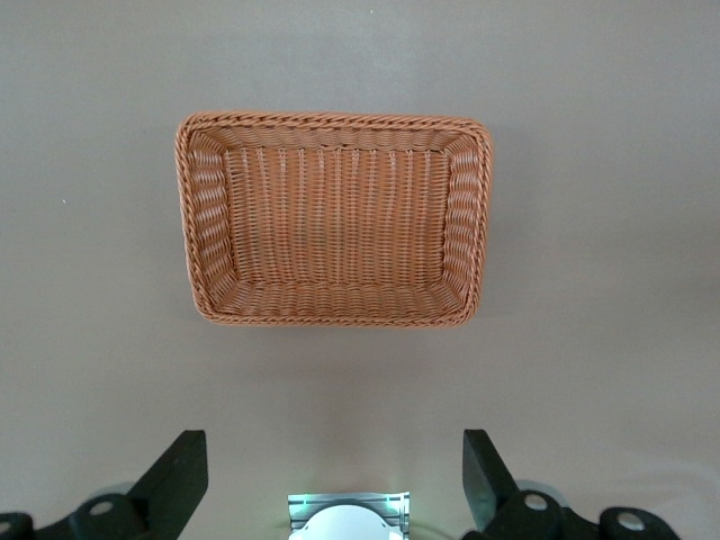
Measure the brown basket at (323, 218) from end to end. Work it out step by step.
Actual span: about 33.9 cm
Edges: (184, 217), (487, 220)
Span in pixels = sqrt((487 - 184)^2 + (220 - 217)^2) = 303 px
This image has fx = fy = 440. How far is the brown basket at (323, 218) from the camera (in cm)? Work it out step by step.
Depth = focal length * actual span / span in pixels = 440 * 33.9 / 303 = 49.2 cm
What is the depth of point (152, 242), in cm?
55.7
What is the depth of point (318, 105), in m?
0.513
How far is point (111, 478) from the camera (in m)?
0.666
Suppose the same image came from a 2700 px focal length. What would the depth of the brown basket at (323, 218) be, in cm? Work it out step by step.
Depth = focal length * actual span / span in pixels = 2700 * 33.9 / 303 = 302.1 cm
